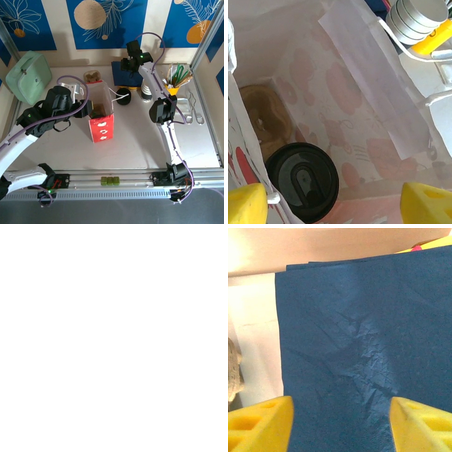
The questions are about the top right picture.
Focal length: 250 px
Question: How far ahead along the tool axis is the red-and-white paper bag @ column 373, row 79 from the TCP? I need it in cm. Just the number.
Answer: 13.7

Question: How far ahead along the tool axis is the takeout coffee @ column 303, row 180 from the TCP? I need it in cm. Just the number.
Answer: 14.2

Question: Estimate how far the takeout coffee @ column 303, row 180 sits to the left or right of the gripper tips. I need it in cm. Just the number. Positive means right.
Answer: -3.2

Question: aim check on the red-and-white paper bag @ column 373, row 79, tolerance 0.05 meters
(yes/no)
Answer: yes

